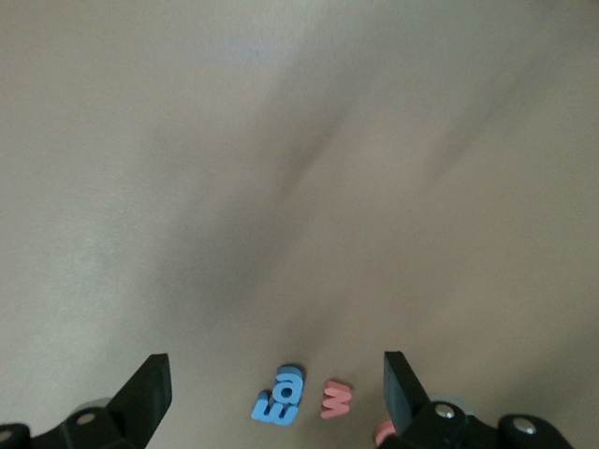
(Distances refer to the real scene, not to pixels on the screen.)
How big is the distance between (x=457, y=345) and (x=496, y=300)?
0.166 ft

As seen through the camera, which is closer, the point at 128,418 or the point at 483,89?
the point at 128,418

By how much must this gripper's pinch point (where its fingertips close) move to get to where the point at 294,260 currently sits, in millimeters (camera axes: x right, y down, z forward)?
(6, -35, 100)

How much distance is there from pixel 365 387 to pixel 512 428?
0.240m

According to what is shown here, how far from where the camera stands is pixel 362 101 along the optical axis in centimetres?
22.7

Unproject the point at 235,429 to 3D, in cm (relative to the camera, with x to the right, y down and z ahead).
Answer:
(-5.9, 18.3, 32.3)

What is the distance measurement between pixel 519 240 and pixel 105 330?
1.061 ft

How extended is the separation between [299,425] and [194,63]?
1.006ft

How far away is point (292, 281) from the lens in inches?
10.64

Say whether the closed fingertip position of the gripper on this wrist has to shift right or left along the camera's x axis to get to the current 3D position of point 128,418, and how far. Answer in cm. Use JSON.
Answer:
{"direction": "left", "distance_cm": 4.4}

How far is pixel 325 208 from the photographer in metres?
0.251

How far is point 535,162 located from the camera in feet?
0.827

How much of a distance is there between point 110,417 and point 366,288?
0.203 m

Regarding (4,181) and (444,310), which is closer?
(4,181)

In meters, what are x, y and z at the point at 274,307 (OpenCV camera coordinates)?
(-0.021, 0.062, 0.277)

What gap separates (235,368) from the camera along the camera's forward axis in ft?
0.973

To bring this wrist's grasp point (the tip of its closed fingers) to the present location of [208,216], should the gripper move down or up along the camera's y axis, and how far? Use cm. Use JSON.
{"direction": "up", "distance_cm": 6.6}

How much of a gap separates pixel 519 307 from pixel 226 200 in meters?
0.254

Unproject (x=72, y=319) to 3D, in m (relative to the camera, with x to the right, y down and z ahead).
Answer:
(-0.170, 0.070, 0.267)

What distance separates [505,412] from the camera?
34.5 cm

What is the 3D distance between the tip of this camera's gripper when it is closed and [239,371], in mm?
153

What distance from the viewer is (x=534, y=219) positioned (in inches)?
10.60

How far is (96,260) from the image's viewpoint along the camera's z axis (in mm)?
251

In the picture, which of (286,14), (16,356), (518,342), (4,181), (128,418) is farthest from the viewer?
(518,342)

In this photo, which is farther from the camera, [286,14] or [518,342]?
[518,342]

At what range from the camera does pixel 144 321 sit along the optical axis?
27.2cm

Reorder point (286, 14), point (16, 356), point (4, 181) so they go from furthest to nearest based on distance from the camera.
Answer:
1. point (16, 356)
2. point (4, 181)
3. point (286, 14)
